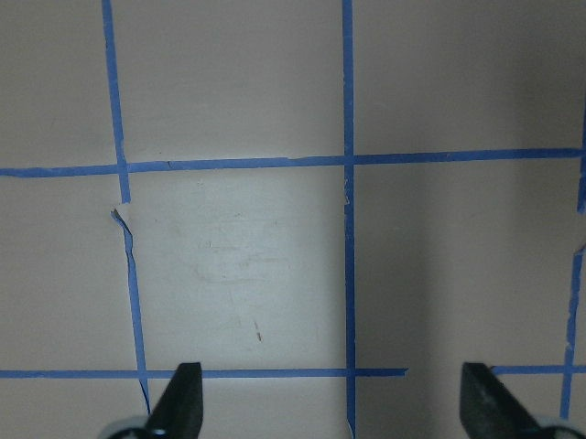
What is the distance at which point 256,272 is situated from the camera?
1.544ft

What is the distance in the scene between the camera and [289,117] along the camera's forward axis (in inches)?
17.33

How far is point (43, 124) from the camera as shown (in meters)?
0.452

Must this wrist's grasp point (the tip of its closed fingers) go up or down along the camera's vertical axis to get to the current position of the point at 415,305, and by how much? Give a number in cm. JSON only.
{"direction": "down", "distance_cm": 3.6}

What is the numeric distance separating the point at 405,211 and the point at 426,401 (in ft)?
0.734

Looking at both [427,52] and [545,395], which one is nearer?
[427,52]

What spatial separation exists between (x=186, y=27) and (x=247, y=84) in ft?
0.272

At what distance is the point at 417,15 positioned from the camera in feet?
1.374

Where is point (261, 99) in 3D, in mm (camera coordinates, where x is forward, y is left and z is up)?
(438, 35, 126)

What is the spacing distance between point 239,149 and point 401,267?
0.216 m

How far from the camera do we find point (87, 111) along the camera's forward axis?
1.470ft

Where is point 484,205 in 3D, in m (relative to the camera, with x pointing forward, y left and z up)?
(0.448, -0.199, 0.017)

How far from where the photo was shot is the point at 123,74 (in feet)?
1.444

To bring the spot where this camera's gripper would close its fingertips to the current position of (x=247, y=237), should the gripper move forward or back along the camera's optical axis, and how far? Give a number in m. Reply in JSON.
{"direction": "forward", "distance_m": 0.304}

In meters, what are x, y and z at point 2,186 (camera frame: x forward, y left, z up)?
(0.465, 0.322, 0.039)

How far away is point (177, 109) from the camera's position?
444 millimetres

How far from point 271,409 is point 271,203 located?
0.243 meters

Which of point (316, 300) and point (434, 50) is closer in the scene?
point (434, 50)

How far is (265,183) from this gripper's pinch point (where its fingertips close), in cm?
31.2

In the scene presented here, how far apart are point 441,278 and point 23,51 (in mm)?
504

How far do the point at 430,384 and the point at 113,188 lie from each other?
0.416 m

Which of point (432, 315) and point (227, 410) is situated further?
point (227, 410)

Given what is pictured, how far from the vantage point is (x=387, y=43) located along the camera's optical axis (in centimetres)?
42.4

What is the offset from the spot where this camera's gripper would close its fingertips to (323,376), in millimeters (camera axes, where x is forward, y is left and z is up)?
(328, -20, -121)

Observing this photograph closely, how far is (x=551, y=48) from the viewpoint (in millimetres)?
419
